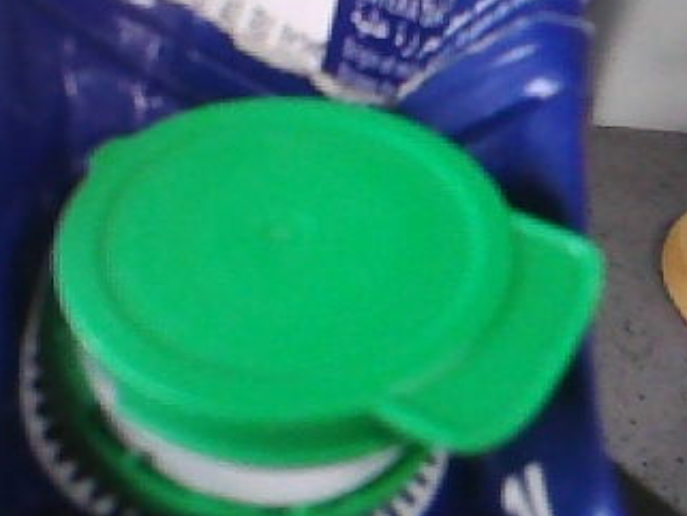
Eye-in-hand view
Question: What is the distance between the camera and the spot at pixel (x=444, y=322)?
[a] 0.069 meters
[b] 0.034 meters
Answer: a

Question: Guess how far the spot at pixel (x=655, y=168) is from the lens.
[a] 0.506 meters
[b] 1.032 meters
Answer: a

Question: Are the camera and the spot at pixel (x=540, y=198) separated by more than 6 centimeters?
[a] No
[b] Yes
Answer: b

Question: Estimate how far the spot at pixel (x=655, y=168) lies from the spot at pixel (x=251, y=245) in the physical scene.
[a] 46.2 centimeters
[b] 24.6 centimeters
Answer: a

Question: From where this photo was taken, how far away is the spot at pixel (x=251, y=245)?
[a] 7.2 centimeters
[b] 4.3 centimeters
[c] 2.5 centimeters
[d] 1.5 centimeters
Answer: a

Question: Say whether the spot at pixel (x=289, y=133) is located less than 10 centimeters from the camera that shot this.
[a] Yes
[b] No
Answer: a

